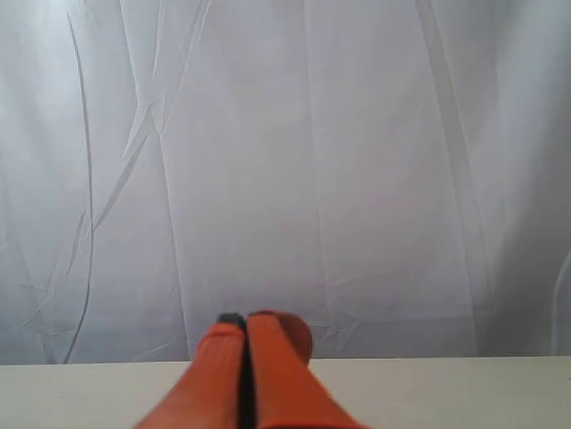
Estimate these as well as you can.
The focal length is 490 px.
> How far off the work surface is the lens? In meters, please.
0.322
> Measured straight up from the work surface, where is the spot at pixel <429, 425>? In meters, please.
0.000
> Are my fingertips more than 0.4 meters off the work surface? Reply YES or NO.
NO.
